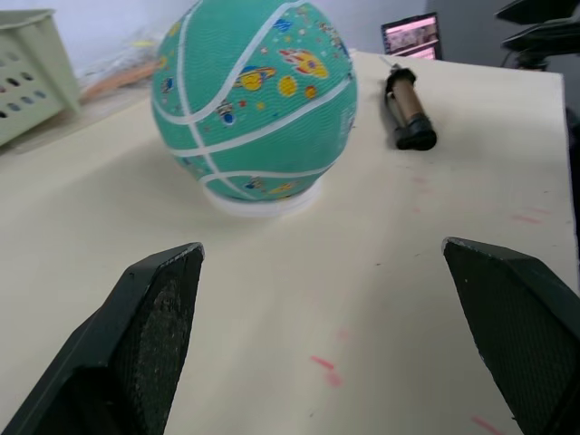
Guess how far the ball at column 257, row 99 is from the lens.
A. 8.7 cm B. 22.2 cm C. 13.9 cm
B
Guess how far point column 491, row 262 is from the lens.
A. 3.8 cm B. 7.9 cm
B
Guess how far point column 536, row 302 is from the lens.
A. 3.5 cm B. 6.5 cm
B
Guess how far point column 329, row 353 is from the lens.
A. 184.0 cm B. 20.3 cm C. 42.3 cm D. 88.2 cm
B
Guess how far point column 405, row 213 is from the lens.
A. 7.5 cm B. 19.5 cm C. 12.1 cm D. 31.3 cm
D
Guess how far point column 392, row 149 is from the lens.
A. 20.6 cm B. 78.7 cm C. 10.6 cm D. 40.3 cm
D
